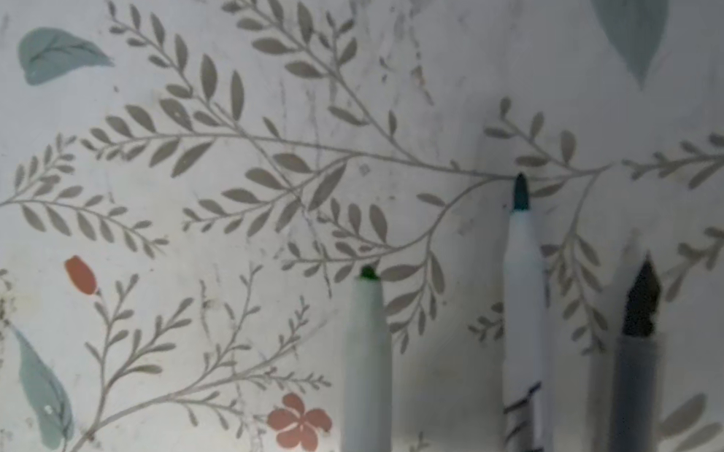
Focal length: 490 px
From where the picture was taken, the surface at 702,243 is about 10 centimetres away.
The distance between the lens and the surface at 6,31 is 12 centimetres.
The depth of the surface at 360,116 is 11 centimetres.
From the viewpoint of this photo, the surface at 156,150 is 12 centimetres away.
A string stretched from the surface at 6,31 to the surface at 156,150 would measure 4 centimetres.
